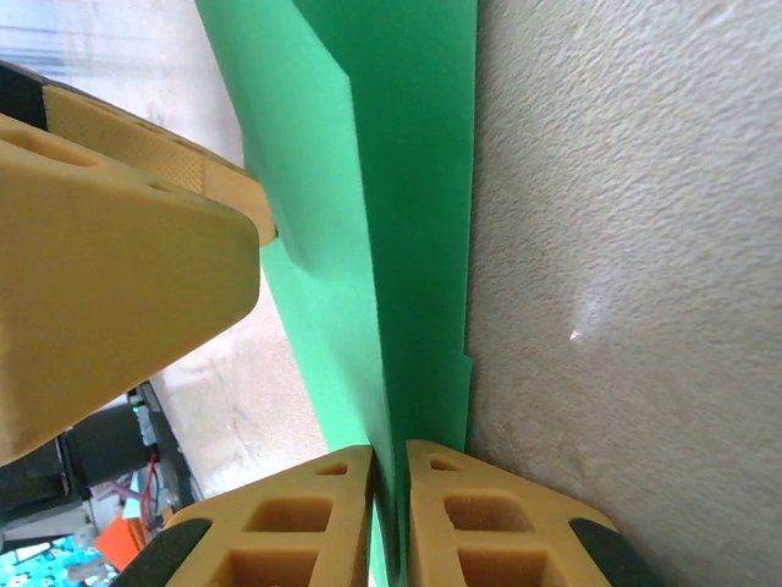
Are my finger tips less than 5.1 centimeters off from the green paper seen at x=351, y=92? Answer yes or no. no
